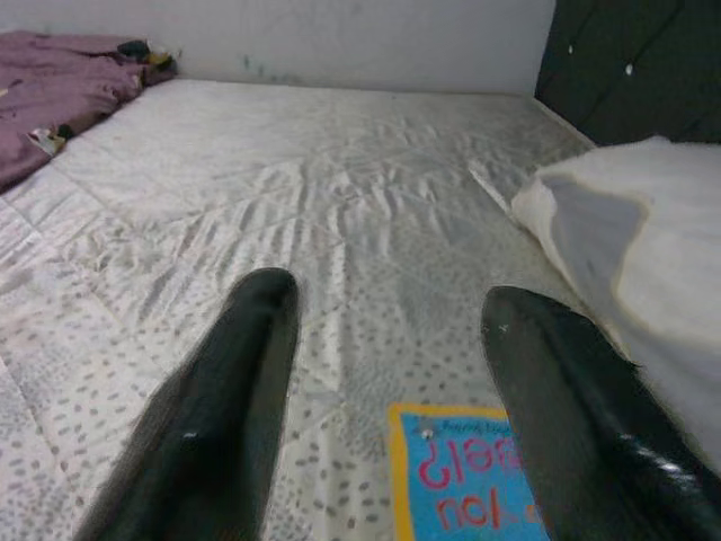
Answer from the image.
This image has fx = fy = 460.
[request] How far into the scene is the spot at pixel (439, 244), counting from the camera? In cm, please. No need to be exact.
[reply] 65 cm
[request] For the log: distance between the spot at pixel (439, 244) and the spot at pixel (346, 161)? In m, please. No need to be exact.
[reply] 0.32 m
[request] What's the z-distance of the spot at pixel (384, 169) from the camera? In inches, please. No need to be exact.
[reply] 34 in
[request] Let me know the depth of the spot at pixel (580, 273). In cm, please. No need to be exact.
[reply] 52 cm
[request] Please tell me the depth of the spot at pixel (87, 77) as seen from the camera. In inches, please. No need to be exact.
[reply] 44 in
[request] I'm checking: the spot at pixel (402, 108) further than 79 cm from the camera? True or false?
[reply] true
